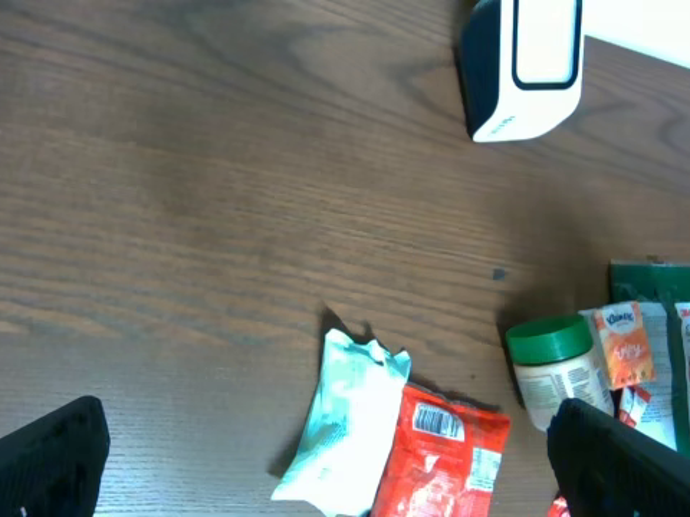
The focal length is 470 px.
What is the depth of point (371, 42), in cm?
42.3
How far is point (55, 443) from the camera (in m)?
0.080
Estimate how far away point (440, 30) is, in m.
0.449
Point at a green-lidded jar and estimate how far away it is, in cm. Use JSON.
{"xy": [552, 352], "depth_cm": 37.1}
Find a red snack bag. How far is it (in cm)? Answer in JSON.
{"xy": [450, 437], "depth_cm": 36.3}
